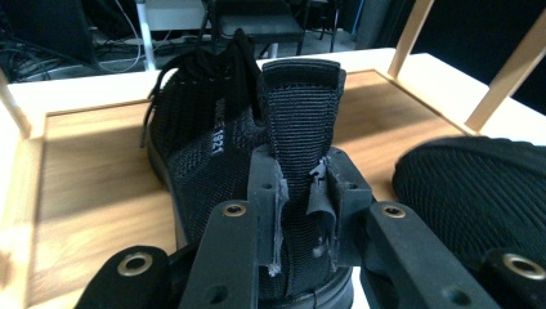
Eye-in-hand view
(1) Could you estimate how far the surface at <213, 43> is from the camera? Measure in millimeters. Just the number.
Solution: 1217
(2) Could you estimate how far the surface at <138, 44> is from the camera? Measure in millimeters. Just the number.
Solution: 1745
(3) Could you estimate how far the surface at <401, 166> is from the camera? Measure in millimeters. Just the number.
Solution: 213
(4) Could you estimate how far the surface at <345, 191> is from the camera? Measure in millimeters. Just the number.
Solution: 77
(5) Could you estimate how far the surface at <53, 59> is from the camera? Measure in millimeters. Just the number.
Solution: 1402
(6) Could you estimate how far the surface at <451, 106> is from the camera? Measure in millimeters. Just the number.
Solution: 392
